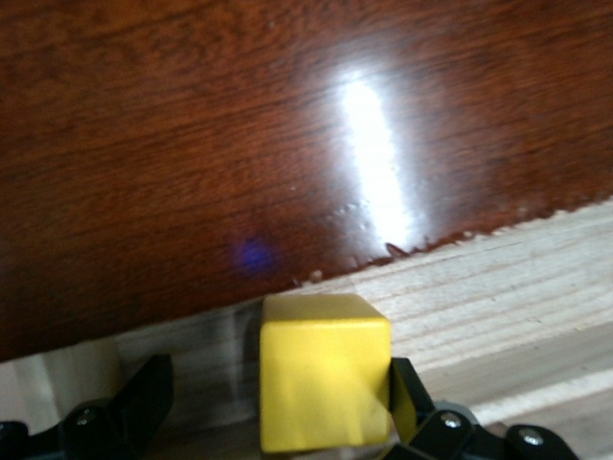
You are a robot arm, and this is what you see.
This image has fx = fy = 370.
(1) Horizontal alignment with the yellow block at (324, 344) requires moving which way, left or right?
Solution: right
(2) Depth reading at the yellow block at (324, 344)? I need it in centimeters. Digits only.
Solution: 13.7
